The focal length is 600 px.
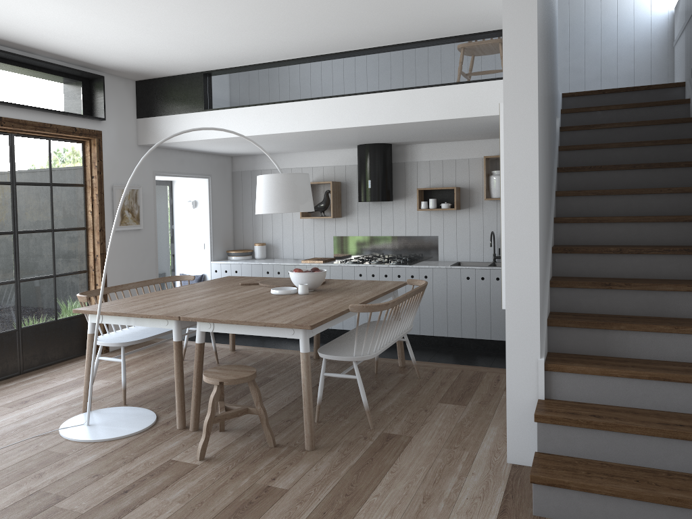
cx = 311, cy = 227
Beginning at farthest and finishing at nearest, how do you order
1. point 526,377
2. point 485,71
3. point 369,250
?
point 369,250, point 485,71, point 526,377

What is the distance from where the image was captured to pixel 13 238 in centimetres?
526

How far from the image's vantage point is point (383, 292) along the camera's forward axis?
15.3ft

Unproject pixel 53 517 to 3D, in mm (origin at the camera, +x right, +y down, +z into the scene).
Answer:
(-1211, 1369, 2814)

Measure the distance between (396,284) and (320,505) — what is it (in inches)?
99.1

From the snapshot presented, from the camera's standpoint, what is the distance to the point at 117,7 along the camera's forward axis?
162 inches

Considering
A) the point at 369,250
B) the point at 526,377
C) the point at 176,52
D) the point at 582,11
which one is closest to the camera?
the point at 526,377

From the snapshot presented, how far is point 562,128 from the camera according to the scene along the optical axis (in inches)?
202

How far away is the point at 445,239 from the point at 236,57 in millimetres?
3216

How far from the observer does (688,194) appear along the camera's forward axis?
4063 mm

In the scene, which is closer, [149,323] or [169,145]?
[149,323]

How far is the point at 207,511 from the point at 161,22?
339cm

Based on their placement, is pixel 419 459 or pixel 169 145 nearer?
pixel 419 459

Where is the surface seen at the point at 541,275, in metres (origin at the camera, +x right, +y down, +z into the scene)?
(1.28, 0.27, 3.32)

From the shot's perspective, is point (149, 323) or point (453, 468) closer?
point (453, 468)

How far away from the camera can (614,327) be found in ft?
10.8

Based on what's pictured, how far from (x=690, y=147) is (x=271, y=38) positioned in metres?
3.38

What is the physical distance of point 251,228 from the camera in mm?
8153

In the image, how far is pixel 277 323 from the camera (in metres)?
3.54

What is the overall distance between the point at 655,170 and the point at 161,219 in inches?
222

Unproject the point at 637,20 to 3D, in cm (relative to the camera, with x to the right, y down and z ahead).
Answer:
(334, -212, 613)

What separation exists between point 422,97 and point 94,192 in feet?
10.9

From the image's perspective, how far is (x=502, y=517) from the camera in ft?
8.90
